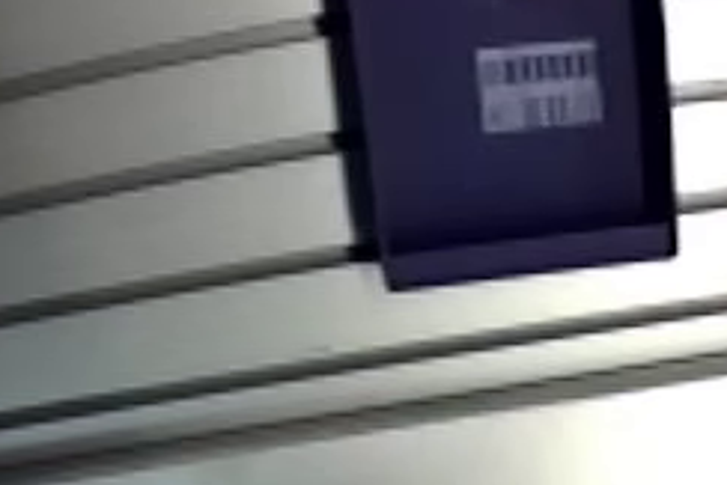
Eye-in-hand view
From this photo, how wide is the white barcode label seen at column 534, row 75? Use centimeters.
3.5 cm
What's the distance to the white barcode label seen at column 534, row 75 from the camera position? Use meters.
0.456 m
